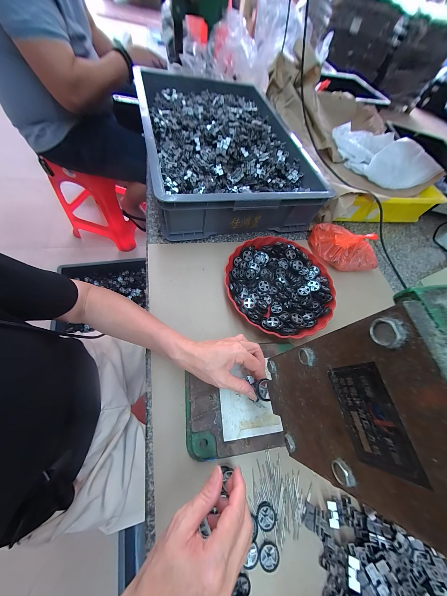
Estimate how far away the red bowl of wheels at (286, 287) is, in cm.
43.3
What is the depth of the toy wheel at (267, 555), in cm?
26.0
